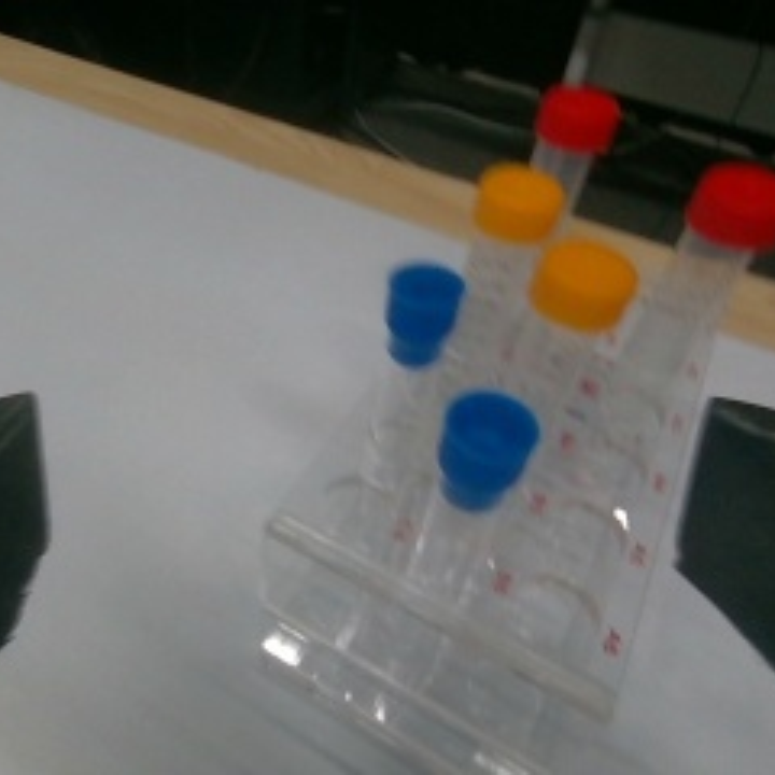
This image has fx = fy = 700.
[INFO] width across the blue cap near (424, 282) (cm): 1.4
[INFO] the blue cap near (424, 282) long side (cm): 2.3
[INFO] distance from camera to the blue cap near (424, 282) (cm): 14.8
